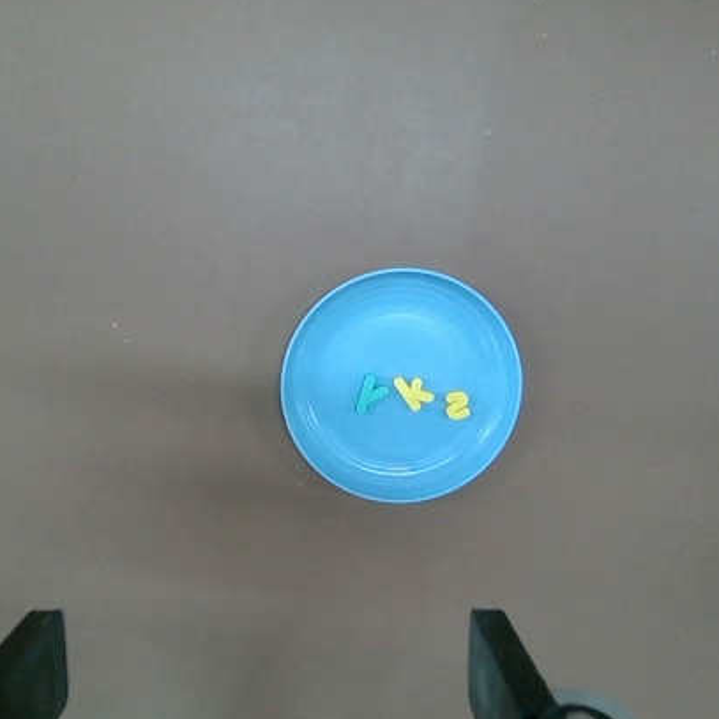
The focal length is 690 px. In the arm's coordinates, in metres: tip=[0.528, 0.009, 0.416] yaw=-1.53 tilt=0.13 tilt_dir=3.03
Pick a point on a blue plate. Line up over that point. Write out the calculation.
Blue plate: at (403, 375)
Spot straight below the gripper: (309, 334)
Offset right in the picture ≈ 0.079 m
Offset up in the picture ≈ -0.038 m
Picture right, in the arm's axes = (cos(yaw), sin(yaw)) = (cos(-1.53), sin(-1.53)) = (0.041, -0.999)
Picture up, in the arm's axes = (-sin(yaw), cos(yaw)) = (0.999, 0.041)
Move = offset right * picture right + offset up * picture up = 0.079 * (0.041, -0.999) + (-0.038) * (0.999, 0.041) = (-0.035, -0.080) m
Goal = tip + move = (0.528, 0.009) + (-0.035, -0.080) = (0.493, -0.071) m
Distance to move = sqrt((-0.035)^2 + (-0.080)^2) = 0.087 m
Lined up already (within 0.02 m)? 0.087 >= 0.02, so no
